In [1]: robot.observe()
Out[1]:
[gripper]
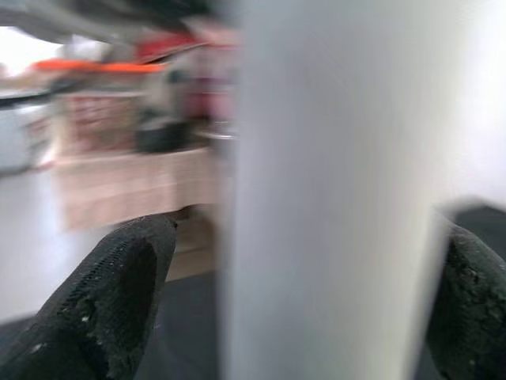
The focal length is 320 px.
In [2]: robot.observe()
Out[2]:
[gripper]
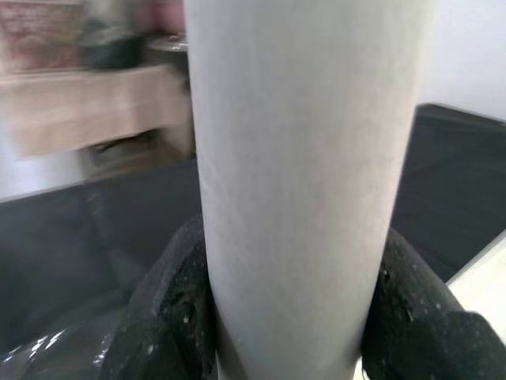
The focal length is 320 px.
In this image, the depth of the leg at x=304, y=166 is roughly 52 mm.
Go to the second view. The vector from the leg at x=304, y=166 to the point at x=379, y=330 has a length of 37 mm.
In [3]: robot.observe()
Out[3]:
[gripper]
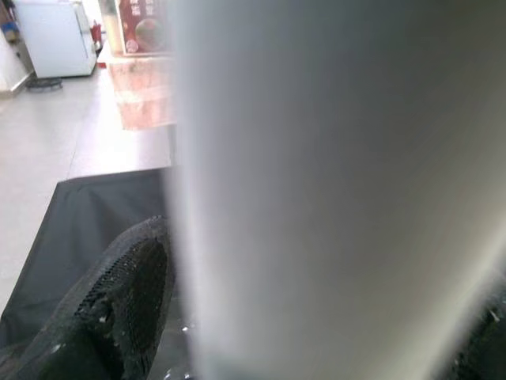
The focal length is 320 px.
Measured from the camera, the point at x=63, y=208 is 355 mm away.
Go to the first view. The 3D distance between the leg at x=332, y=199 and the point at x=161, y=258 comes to 53 mm.
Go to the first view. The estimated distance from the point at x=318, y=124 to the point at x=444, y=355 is 54 mm.
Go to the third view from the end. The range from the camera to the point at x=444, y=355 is 61 mm.
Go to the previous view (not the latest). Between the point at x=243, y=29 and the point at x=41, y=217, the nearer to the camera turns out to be the point at x=243, y=29.
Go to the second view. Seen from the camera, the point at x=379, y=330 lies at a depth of 63 mm.
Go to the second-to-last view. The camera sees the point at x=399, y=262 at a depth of 63 mm.
